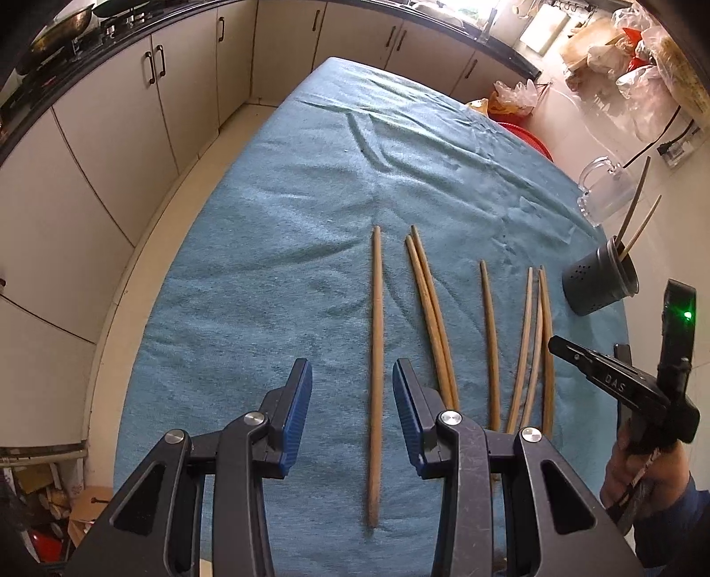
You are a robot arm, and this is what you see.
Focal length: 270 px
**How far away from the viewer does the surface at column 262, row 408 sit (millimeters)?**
86 mm.

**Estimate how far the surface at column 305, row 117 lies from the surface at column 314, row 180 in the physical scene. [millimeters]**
111 mm.

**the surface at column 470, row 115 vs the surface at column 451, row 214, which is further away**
The surface at column 470, row 115.

